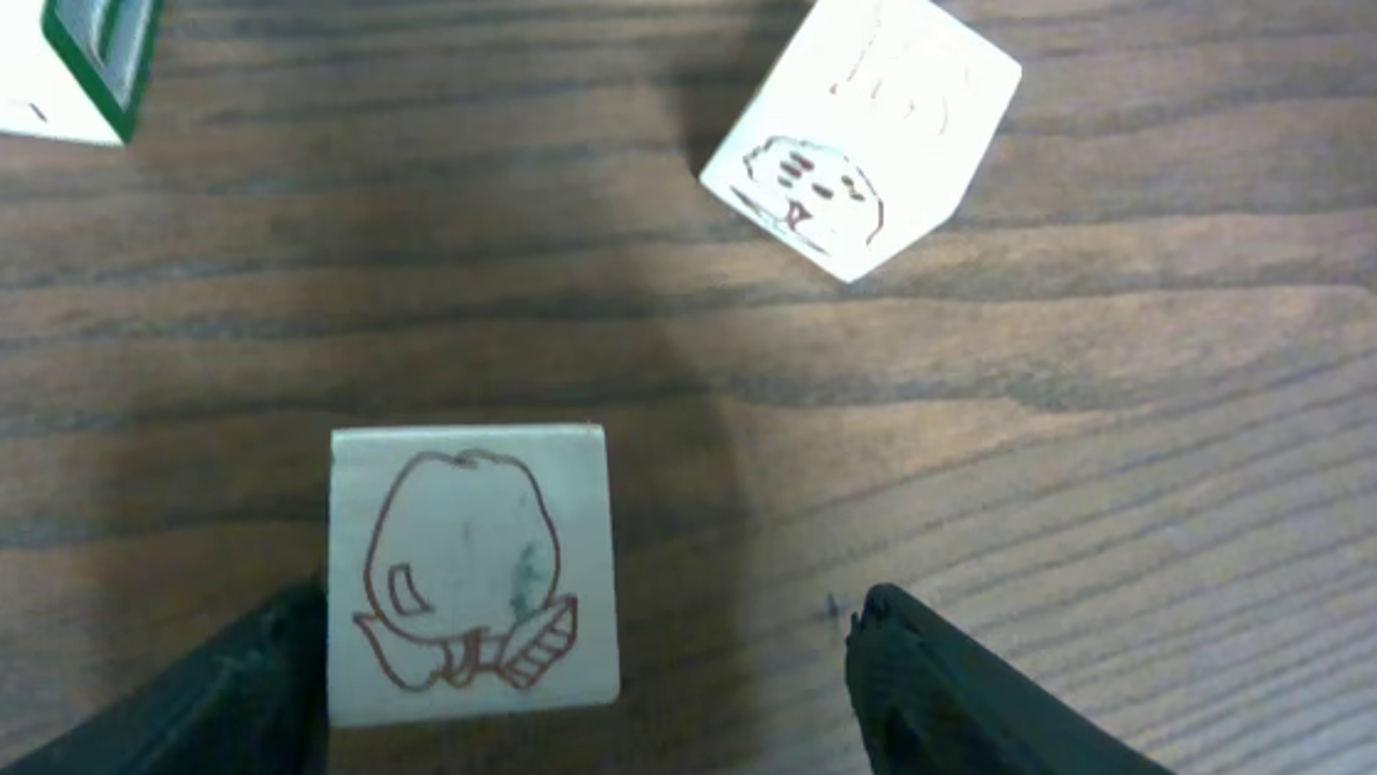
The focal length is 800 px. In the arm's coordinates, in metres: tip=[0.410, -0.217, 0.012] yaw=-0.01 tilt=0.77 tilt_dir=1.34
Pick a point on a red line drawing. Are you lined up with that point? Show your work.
Red line drawing: at (470, 566)
Where the gripper would land if lowered vertically: (586, 629)
Offset right in the image ≈ -0.014 m
Offset up in the image ≈ 0.007 m
Image right, in the arm's axes = (cos(yaw), sin(yaw)) = (cos(-0.01), sin(-0.01)) = (1.000, -0.010)
Image up, in the arm's axes = (-sin(yaw), cos(yaw)) = (0.010, 1.000)
Move = offset right · image right + offset up · image up = -0.014 · (1.000, -0.010) + 0.007 · (0.010, 1.000) = (-0.014, 0.007) m
Goal = tip + move = (0.410, -0.217) + (-0.014, 0.007) = (0.396, -0.210) m
Distance to move = √((-0.014)² + 0.007²) = 0.016 m
Lined up (within 0.02 m)? 0.016 < 0.02, so yes
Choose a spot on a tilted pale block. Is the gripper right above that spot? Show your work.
Tilted pale block: at (860, 117)
Where the gripper would land if lowered vertically: (586, 629)
Offset right in the image ≈ 0.034 m
Offset up in the image ≈ 0.066 m
Image right, in the arm's axes = (cos(yaw), sin(yaw)) = (cos(-0.01), sin(-0.01)) = (1.000, -0.010)
Image up, in the arm's axes = (-sin(yaw), cos(yaw)) = (0.010, 1.000)
Move = offset right · image right + offset up · image up = 0.034 · (1.000, -0.010) + 0.066 · (0.010, 1.000) = (0.035, 0.066) m
Goal = tip + move = (0.410, -0.217) + (0.035, 0.066) = (0.445, -0.151) m
Distance to move = √(0.035² + 0.066²) = 0.075 m
Lined up (within 0.02 m)? 0.075 ≥ 0.02, so no
